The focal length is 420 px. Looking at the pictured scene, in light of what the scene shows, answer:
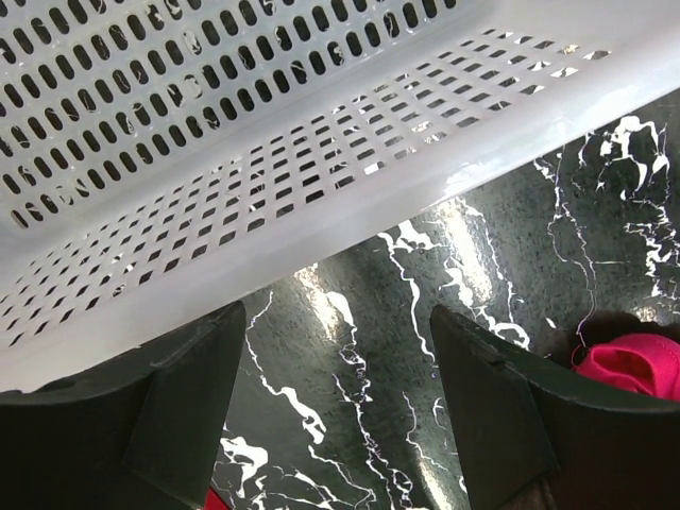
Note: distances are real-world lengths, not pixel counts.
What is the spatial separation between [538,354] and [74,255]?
0.882 ft

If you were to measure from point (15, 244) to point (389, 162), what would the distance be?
206 millimetres

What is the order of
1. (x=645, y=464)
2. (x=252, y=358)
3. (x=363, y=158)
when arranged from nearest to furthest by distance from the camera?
(x=645, y=464), (x=363, y=158), (x=252, y=358)

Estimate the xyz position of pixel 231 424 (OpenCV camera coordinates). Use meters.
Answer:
(-0.073, 0.110, 0.273)

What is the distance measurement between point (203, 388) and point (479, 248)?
179 millimetres

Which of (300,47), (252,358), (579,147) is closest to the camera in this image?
(300,47)

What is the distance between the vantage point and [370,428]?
0.282 m

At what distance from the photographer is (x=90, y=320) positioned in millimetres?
127

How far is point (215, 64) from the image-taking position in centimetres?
19.3

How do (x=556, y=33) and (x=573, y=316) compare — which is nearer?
(x=556, y=33)

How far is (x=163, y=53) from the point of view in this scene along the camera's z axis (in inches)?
7.46

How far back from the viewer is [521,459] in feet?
0.256

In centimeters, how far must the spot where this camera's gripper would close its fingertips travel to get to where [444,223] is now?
10.9

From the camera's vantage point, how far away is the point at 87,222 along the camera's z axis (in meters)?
0.213

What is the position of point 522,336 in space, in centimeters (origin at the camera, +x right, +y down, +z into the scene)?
(11.5, 4.9, 26.2)

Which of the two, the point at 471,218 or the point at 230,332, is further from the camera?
the point at 471,218

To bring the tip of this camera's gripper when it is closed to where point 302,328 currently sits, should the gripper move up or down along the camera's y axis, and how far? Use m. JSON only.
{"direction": "down", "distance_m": 0.023}

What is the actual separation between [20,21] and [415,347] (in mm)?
260

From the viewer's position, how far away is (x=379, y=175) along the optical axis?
0.119 m

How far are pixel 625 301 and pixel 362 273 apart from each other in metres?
0.168

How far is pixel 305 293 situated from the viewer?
0.242 meters

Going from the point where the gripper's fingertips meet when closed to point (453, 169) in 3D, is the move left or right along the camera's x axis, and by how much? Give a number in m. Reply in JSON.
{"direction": "right", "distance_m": 0.033}

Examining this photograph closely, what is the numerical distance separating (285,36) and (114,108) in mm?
89

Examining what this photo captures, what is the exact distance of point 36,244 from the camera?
215mm

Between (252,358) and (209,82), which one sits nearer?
(209,82)

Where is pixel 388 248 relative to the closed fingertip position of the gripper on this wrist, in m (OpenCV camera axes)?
(0.028, -0.025, 0.085)

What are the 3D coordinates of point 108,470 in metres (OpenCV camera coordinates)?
(-0.037, 0.033, 0.065)
